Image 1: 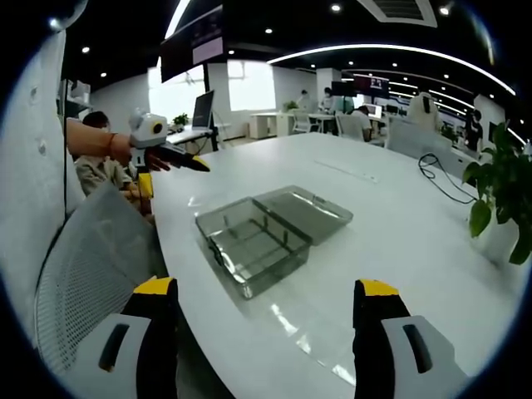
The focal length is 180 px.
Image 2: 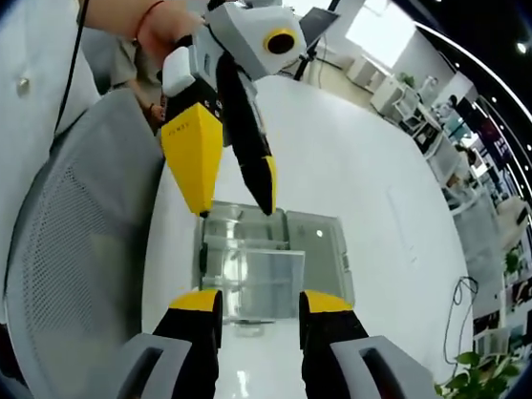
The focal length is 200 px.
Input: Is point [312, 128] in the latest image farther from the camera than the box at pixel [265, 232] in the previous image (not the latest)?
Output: yes
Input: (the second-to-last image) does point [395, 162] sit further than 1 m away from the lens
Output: no
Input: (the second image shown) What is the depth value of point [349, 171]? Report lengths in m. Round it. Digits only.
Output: 0.49
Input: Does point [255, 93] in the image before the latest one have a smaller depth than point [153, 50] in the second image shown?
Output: no
